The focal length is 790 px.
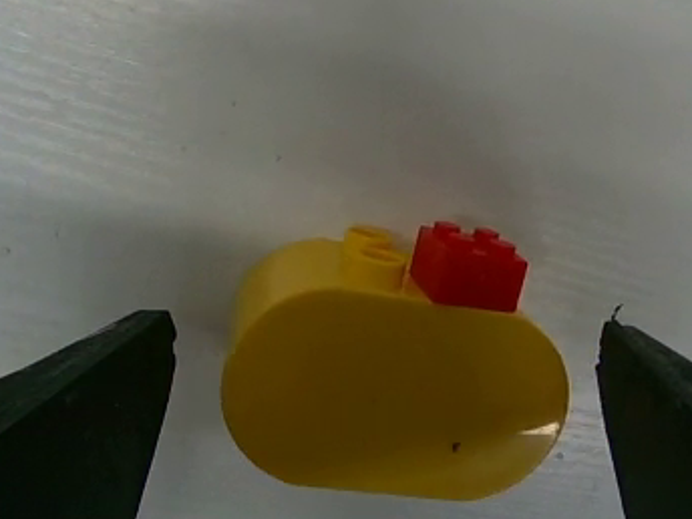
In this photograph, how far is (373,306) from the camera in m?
0.134

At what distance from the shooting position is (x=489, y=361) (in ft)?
0.456

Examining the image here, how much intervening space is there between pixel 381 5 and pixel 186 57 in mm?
38

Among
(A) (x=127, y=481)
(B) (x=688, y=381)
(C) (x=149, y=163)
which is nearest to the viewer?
(B) (x=688, y=381)

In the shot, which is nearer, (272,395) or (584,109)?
(272,395)

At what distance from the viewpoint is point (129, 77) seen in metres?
0.151

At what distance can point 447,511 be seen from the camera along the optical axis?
0.185 metres

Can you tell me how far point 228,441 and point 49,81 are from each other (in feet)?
0.268

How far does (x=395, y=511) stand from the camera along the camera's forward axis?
18.3cm

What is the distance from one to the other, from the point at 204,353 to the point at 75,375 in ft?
0.179

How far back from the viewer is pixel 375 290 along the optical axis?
0.135 meters

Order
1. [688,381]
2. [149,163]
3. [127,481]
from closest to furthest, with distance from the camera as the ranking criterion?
[688,381] < [127,481] < [149,163]

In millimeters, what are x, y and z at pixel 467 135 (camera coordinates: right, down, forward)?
(25, -25, 160)

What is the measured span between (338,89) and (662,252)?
81 mm

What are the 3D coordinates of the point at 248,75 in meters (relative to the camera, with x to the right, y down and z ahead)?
(-0.018, -0.035, 0.153)

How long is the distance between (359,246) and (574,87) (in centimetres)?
5.6

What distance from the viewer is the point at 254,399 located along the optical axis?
137 mm

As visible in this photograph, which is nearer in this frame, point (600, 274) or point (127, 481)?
point (127, 481)

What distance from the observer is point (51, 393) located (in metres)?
0.106

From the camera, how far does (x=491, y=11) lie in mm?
154

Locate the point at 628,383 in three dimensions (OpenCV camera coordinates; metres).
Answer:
(0.046, 0.020, 0.124)

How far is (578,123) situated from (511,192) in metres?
0.020
